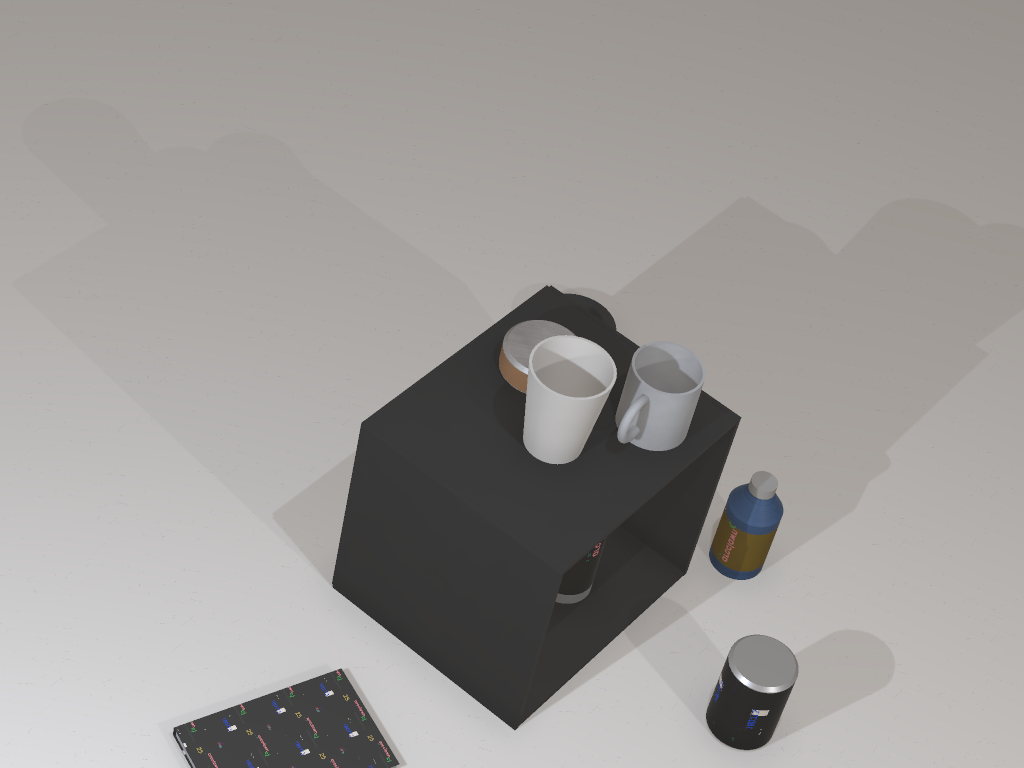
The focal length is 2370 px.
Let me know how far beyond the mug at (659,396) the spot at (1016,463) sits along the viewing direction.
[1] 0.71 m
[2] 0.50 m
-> [2]
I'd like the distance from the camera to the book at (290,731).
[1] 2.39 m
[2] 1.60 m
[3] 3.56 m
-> [1]
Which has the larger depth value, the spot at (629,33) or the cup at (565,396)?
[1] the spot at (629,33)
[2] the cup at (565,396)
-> [1]
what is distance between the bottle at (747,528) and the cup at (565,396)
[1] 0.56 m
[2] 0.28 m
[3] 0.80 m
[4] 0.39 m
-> [4]
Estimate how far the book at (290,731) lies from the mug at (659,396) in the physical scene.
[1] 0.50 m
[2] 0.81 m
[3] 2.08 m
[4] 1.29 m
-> [1]
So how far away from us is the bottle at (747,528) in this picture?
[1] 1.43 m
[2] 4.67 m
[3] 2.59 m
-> [3]
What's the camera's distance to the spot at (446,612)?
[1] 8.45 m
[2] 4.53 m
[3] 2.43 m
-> [3]
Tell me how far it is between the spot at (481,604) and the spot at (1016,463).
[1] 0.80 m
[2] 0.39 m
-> [1]
